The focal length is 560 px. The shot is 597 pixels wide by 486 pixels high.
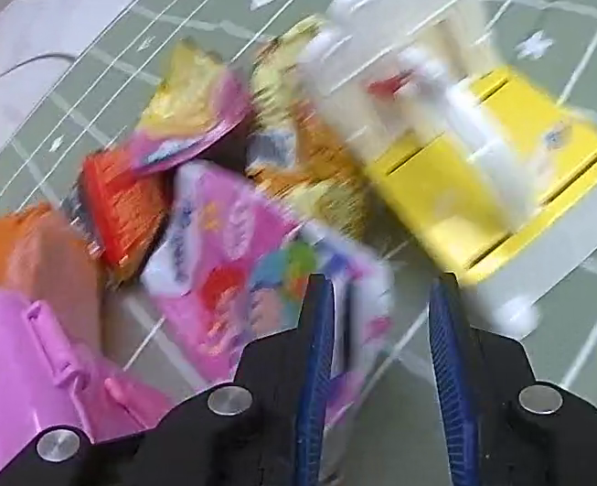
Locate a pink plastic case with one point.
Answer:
(1, 398)

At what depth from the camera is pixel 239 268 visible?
6.77 inches

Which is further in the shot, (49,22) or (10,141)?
(49,22)

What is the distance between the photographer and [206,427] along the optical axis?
76 mm

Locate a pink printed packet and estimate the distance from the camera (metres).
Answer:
(248, 270), 0.169 metres

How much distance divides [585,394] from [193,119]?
0.182 meters

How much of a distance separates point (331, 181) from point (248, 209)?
0.088 ft

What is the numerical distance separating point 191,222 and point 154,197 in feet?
0.149

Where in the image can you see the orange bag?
[10, 261]

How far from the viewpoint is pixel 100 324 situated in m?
0.243

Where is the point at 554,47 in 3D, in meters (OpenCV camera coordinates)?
(0.096, -0.072, 0.188)

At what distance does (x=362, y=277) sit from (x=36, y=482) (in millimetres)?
89

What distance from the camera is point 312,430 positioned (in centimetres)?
8.2

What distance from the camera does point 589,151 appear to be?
131 millimetres

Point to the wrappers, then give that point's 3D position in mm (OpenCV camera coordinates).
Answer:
(193,124), at (-44, -48, 230)

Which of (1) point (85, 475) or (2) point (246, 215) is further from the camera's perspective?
(2) point (246, 215)

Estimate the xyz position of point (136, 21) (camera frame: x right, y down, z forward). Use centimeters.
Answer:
(-13.4, -17.1, 41.7)

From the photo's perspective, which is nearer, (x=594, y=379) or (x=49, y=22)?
(x=594, y=379)

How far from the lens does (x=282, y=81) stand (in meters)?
0.197

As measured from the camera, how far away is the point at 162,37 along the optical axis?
37.5cm

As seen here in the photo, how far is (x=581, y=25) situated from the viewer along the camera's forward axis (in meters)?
0.186
